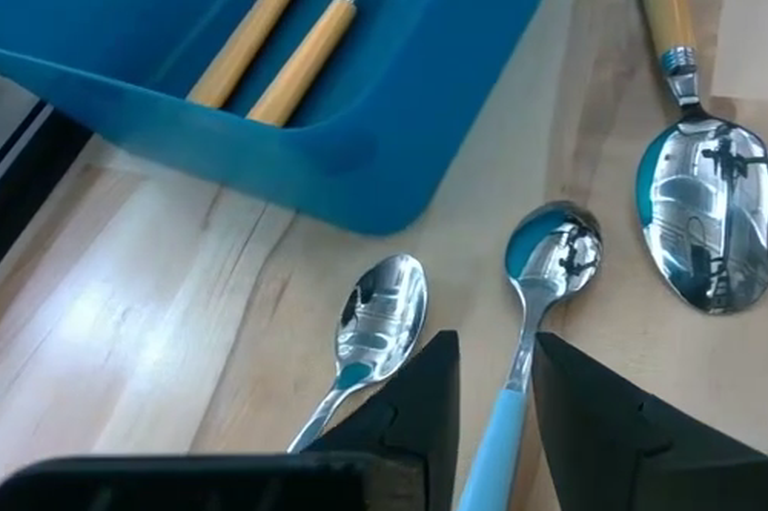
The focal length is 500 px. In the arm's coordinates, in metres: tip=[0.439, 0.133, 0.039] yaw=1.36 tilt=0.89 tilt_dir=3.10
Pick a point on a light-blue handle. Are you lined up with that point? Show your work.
Light-blue handle: pixel (490, 467)
Going straight down, the gripper lands at: (514, 396)
Gap right in the image ~ -0.007 m
Gap up in the image ~ -0.019 m
Image right, in the arm's axes = (cos(yaw), sin(yaw)) = (cos(1.36), sin(1.36)) = (0.209, 0.978)
Image up, in the arm's axes = (-sin(yaw), cos(yaw)) = (-0.978, 0.209)
Move = gap right * image right + gap up * image up = -0.007 * (0.209, 0.978) + (-0.019) * (-0.978, 0.209) = (0.017, -0.011) m
Target = tip + move = (0.439, 0.133) + (0.017, -0.011) = (0.456, 0.122) m
Distance to move = sqrt(0.017**2 + (-0.011)**2) = 0.02025 m
Lined up (within 0.02 m)? 0.02025 >= 0.02, so no
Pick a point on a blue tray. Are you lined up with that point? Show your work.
Blue tray: pixel (341, 155)
Going straight down, the gripper lands at: (514, 396)
Gap right in the image ~ -0.036 m
Gap up in the image ~ 0.050 m
Image right, in the arm's axes = (cos(yaw), sin(yaw)) = (cos(1.36), sin(1.36)) = (0.209, 0.978)
Image up, in the arm's axes = (-sin(yaw), cos(yaw)) = (-0.978, 0.209)
Move = gap right * image right + gap up * image up = -0.036 * (0.209, 0.978) + 0.050 * (-0.978, 0.209) = (-0.056, -0.025) m
Target = tip + move = (0.439, 0.133) + (-0.056, -0.025) = (0.383, 0.108) m
Distance to move = sqrt((-0.056)**2 + (-0.025)**2) = 0.061 m
Lined up (within 0.02 m)? 0.061 >= 0.02, so no
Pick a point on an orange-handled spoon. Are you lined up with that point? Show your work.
Orange-handled spoon: pixel (708, 215)
Going straight down, the gripper lands at: (514, 396)
Gap right in the image ~ 0.063 m
Gap up in the image ~ 0.050 m
Image right, in the arm's axes = (cos(yaw), sin(yaw)) = (cos(1.36), sin(1.36)) = (0.209, 0.978)
Image up, in the arm's axes = (-sin(yaw), cos(yaw)) = (-0.978, 0.209)
Move = gap right * image right + gap up * image up = 0.063 * (0.209, 0.978) + 0.050 * (-0.978, 0.209) = (-0.036, 0.072) m
Target = tip + move = (0.439, 0.133) + (-0.036, 0.072) = (0.403, 0.205) m
Distance to move = sqrt((-0.036)**2 + 0.072**2) = 0.080 m
Lined up (within 0.02 m)? 0.080 >= 0.02, so no
